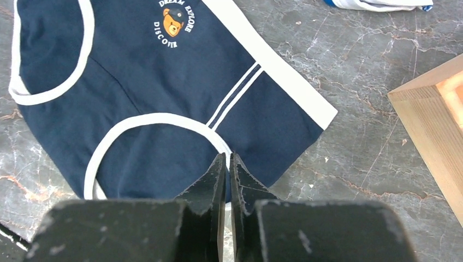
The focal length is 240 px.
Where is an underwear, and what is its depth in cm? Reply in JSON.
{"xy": [153, 87], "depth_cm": 20.2}
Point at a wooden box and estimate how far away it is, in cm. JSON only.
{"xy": [426, 99], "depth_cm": 13.7}
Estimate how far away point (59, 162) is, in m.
0.217
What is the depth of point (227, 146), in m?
0.189
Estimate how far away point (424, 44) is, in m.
0.170
